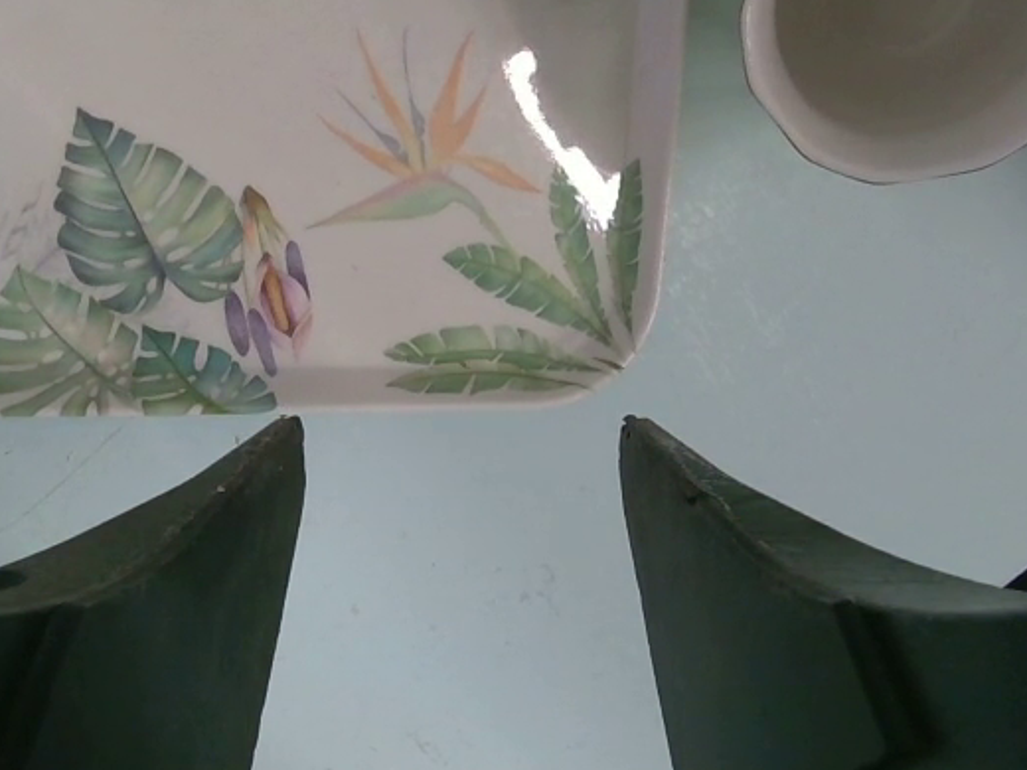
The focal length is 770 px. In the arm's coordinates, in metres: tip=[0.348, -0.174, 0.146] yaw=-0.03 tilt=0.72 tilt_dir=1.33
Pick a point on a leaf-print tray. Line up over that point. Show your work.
Leaf-print tray: at (228, 83)
Where the gripper would land: (401, 329)
Error right in the picture: about -0.055 m
Error up in the picture: about 0.083 m
Picture right, in the arm's axes = (cos(yaw), sin(yaw)) = (cos(-0.03), sin(-0.03)) = (1.000, -0.030)
Picture up, in the arm's axes = (-sin(yaw), cos(yaw)) = (0.030, 1.000)
Move = error right * picture right + error up * picture up = -0.055 * (1.000, -0.030) + 0.083 * (0.030, 1.000) = (-0.053, 0.085) m
Goal = tip + move = (0.348, -0.174) + (-0.053, 0.085) = (0.295, -0.089) m
Length of the move = sqrt((-0.053)^2 + 0.085^2) = 0.100 m
Lined up already (within 0.02 m)? 0.100 >= 0.02, so no
